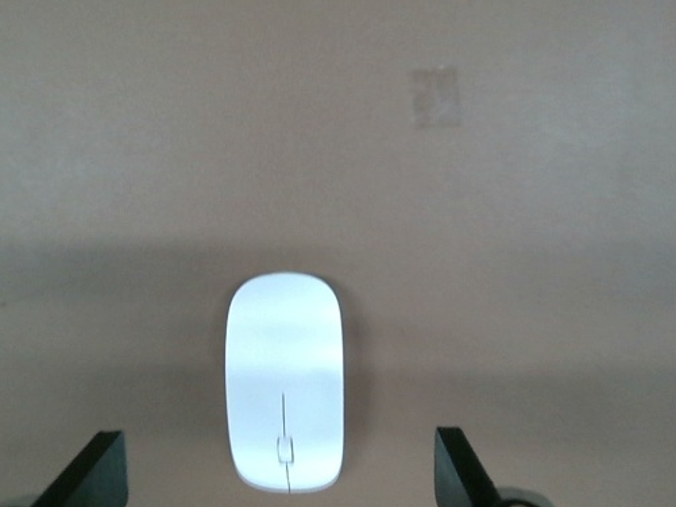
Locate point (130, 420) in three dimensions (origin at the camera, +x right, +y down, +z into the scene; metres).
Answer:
(-0.115, 0.092, 0.284)

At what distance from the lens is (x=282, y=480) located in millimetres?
282

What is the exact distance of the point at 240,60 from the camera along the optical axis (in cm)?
25.8

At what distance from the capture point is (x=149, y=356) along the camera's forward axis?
27.9 centimetres

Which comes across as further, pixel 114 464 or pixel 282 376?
pixel 282 376

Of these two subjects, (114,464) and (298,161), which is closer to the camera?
(114,464)

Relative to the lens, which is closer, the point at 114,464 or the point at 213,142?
the point at 114,464

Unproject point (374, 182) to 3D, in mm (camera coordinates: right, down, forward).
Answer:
(18, -36, 265)

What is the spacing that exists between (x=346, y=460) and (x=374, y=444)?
0.018 m

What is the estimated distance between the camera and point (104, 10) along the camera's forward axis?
0.841 ft

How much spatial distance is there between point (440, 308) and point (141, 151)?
17.5 centimetres

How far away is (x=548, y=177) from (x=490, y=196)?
0.097ft

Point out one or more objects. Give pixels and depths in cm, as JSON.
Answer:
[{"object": "mouse", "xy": [285, 380], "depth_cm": 27.3}]

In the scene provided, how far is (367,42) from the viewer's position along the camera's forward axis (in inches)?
10.07

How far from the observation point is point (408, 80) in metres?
0.258

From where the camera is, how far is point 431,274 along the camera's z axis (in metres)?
0.270

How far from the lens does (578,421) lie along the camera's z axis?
278 millimetres

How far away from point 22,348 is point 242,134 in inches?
6.68
